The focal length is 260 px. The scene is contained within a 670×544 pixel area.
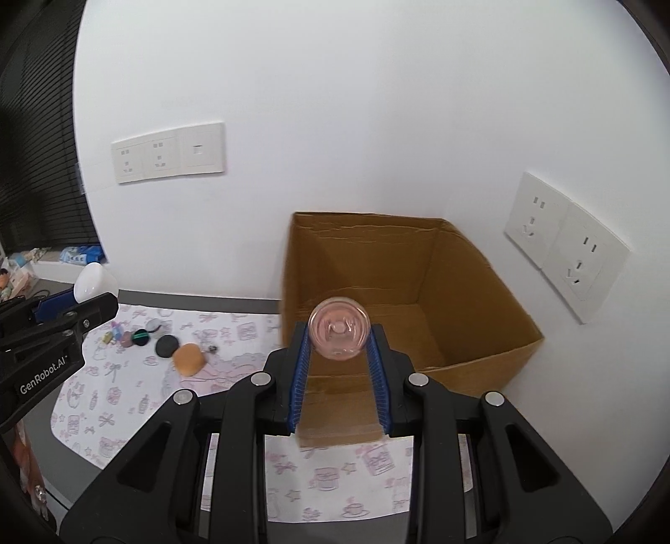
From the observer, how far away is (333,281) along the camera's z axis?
0.507 metres

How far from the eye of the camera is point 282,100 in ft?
1.083

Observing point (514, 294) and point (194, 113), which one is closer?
point (514, 294)

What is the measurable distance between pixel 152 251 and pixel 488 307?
2.125ft

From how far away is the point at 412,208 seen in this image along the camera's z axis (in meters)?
0.453

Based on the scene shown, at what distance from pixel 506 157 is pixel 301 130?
12.02 inches

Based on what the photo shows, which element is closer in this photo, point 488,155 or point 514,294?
point 514,294

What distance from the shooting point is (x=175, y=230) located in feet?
1.459

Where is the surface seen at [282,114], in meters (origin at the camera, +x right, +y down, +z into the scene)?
(-0.084, -0.231, 0.343)

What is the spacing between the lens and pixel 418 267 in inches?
19.75

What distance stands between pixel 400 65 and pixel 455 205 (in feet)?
0.859

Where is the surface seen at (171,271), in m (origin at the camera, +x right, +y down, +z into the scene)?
(-0.377, 0.016, 0.504)

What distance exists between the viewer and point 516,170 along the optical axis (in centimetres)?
25.7

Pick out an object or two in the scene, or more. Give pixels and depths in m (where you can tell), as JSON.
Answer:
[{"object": "black round compact", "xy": [166, 345], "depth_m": 0.409}, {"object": "orange sponge", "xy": [189, 359], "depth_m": 0.391}, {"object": "clear pink bottle", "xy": [338, 331]}, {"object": "mat", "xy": [126, 402]}]

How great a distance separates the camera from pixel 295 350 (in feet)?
0.312

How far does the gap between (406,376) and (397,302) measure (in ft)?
1.584

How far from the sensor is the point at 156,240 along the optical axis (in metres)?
0.453

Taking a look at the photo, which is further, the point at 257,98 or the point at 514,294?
the point at 257,98
